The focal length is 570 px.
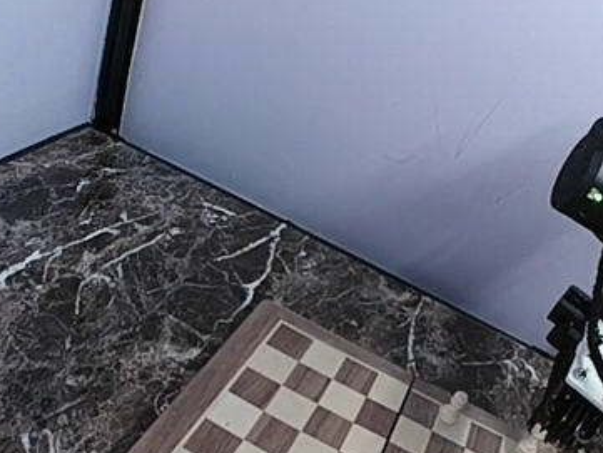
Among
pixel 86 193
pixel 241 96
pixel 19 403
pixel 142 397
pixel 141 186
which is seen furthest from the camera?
pixel 241 96

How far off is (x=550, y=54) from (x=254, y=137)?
36.2 centimetres

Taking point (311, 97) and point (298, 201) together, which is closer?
point (311, 97)

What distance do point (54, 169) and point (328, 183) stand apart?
1.053 ft

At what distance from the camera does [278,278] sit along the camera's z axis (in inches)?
22.15

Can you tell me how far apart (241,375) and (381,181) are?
1.064 ft

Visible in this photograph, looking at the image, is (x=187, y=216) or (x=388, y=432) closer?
(x=388, y=432)

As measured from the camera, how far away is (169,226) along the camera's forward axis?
58.0 centimetres

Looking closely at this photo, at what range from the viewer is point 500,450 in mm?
414

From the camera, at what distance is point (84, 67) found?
2.289ft

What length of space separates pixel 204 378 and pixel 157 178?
0.32 meters

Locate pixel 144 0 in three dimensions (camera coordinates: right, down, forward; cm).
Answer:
(-20.6, -29.8, 69.9)

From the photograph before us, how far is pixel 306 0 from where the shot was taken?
24.19 inches

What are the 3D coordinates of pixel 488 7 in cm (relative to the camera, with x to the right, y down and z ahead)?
(18.9, -22.5, 53.6)

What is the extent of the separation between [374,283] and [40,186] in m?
0.37

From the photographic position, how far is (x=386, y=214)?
0.67 metres

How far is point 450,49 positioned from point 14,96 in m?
0.49

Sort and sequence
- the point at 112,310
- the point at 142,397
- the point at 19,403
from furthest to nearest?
the point at 112,310 → the point at 142,397 → the point at 19,403

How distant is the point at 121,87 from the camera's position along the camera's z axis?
0.75 m

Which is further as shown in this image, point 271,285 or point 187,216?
point 187,216

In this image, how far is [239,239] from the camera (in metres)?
0.60

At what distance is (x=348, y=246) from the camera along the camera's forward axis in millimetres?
706

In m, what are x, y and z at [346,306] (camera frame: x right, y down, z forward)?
(0.044, 0.078, 0.555)
